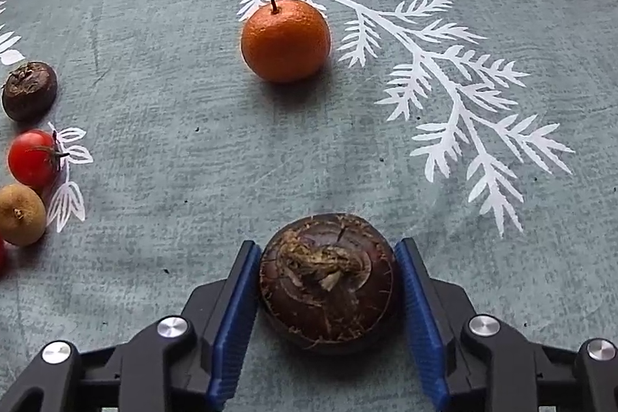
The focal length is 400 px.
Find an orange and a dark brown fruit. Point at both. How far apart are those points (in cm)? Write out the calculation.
Orange: pixel (286, 40), depth ~ 16.3 cm
Dark brown fruit: pixel (330, 287), depth ~ 10.0 cm
Offset across the image ~ 8.3 cm
Depth offset = 16.3 - 10.0 = 6.3 cm
Straight-line distance = sqrt(offset across the image**2 + depth offset**2) = sqrt(8.3**2 + 6.3**2) = 10.4 cm
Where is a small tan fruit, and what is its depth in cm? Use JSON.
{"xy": [18, 210], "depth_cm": 12.9}
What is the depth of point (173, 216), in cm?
14.4
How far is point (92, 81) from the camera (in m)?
0.204
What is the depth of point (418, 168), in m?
0.147
